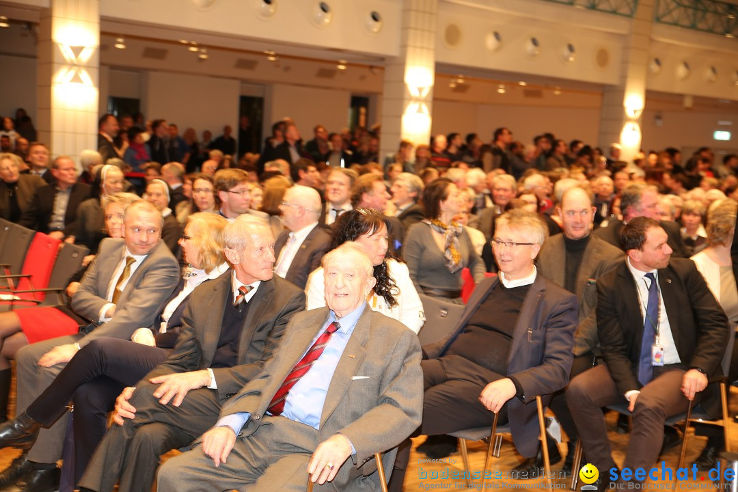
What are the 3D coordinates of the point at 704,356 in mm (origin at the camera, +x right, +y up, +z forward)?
(1702, -561, 3779)

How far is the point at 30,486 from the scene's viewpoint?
3629 millimetres

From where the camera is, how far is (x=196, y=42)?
13000 millimetres

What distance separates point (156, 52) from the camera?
16547 millimetres

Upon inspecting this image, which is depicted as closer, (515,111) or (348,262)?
(348,262)

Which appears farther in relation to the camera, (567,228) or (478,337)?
(567,228)

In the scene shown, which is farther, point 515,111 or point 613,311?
point 515,111

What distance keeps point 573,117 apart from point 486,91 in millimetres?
2763

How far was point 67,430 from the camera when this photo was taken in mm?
3613

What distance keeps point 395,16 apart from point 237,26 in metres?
2.87

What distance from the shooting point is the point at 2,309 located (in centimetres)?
508

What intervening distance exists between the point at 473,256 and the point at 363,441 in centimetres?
301

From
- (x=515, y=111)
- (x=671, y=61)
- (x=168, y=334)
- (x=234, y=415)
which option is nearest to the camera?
(x=234, y=415)

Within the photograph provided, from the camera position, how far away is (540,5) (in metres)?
13.6

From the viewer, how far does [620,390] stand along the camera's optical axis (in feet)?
12.4

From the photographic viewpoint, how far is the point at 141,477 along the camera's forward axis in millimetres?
3055

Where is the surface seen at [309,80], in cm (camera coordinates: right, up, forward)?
(-155, 428, 1928)

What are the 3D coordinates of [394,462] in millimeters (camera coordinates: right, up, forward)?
(110, -929, 3186)

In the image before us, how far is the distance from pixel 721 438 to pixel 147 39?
1469cm

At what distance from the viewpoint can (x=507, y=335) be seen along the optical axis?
3.73 meters

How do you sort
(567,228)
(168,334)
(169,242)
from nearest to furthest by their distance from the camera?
(168,334), (567,228), (169,242)

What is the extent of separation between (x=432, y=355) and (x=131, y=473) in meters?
1.60

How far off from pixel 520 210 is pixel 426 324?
84cm
